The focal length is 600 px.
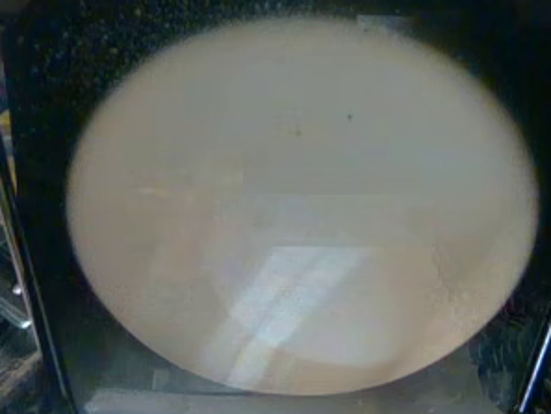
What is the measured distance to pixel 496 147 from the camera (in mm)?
66

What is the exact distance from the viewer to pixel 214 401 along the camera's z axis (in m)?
0.092

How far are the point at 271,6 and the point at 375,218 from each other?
28mm

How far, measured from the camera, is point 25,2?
0.200 feet

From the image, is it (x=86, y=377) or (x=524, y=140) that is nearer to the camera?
(x=524, y=140)

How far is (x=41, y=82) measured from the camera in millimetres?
65

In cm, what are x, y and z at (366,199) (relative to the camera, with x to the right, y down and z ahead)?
(1.1, -0.1, 7.1)

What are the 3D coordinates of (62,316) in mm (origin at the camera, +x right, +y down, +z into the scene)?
(-28, 15, 83)

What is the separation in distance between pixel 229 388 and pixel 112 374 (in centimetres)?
1.7

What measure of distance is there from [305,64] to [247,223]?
0.021 metres

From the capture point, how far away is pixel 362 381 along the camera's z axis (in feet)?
0.286

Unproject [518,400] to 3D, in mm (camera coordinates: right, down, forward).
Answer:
(36, 28, 88)

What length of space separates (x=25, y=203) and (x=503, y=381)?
0.069 meters

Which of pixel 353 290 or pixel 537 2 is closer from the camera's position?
pixel 537 2

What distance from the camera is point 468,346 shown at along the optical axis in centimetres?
8.2

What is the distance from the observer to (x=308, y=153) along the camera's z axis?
0.224 ft

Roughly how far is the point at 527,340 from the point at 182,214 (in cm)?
4.9

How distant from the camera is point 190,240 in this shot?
75 millimetres

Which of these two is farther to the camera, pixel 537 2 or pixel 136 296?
pixel 136 296

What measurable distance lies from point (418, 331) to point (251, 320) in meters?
0.023

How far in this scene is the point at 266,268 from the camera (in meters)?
0.077
